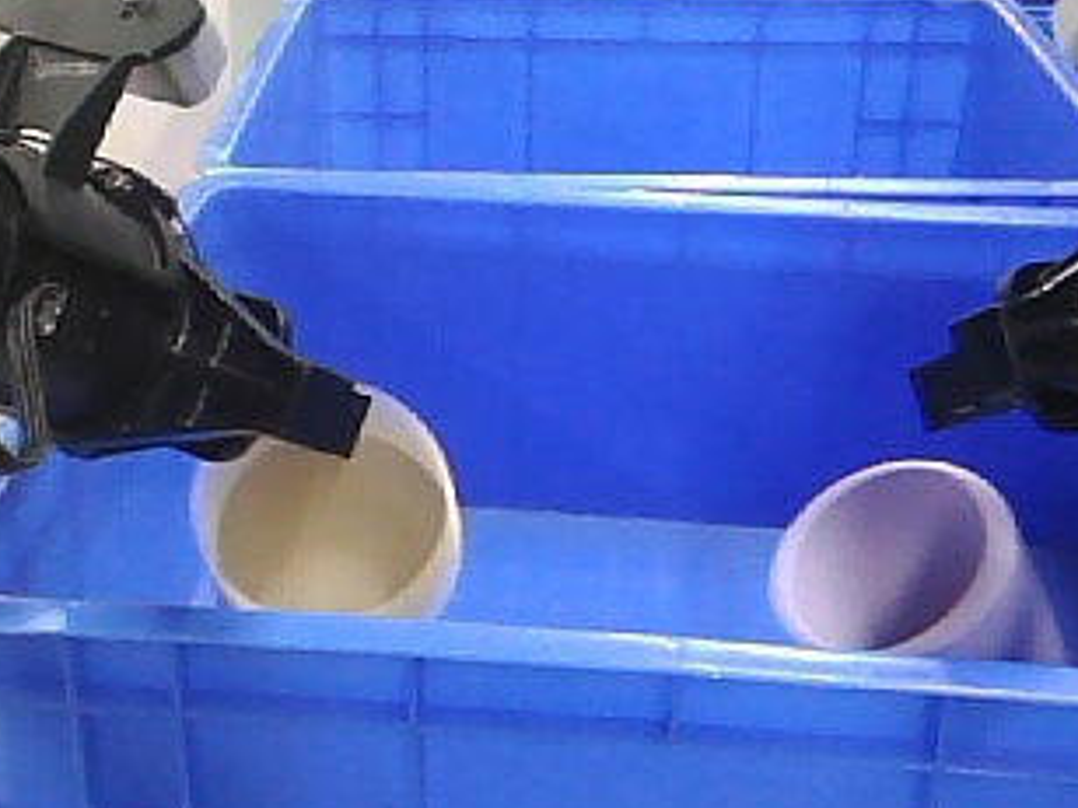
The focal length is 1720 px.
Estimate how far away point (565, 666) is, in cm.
44.7
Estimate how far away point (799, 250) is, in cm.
71.7
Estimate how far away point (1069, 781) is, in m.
0.454
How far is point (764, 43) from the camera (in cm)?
103.0
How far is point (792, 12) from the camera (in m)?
1.020
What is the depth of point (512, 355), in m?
0.758
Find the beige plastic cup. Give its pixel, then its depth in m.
(330, 533), 0.601 m
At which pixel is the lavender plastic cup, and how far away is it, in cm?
(873, 547), 60.6 cm
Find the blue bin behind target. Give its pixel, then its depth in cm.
(348, 78), 105.3 cm
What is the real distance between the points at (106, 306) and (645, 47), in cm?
65.4
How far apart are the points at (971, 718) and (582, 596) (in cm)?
30.6
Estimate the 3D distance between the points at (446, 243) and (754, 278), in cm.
13.2
